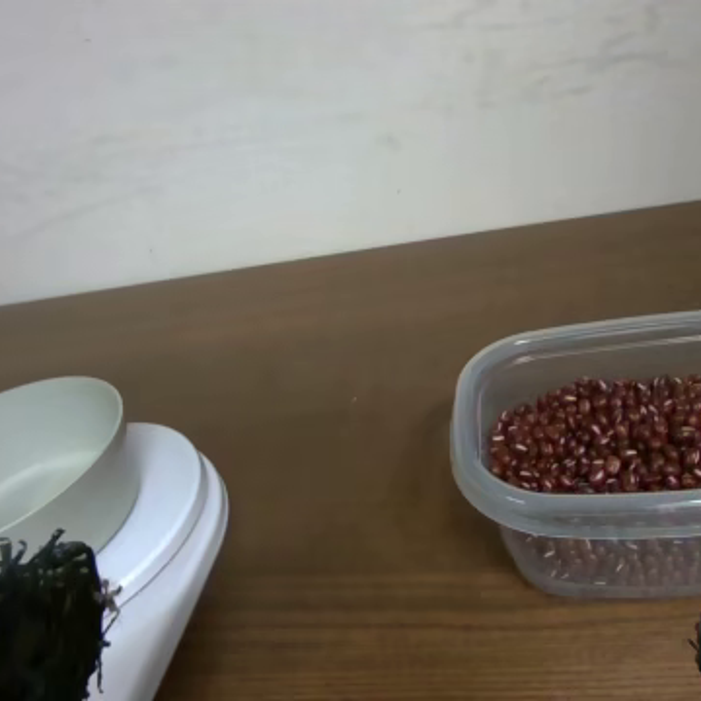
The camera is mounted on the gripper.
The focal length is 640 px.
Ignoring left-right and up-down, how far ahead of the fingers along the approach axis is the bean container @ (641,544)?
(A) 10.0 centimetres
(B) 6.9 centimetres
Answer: A
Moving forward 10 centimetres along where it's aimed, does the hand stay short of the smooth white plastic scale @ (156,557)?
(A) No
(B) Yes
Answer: B
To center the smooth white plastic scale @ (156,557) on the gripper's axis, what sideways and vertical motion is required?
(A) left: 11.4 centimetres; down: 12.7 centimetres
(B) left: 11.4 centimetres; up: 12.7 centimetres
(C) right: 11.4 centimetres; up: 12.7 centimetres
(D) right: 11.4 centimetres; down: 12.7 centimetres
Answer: A
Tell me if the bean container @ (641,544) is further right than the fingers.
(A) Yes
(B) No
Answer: A
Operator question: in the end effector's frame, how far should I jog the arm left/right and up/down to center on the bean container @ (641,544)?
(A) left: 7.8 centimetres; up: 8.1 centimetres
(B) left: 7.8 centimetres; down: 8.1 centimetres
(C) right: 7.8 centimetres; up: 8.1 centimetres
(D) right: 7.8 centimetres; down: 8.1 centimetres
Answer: D
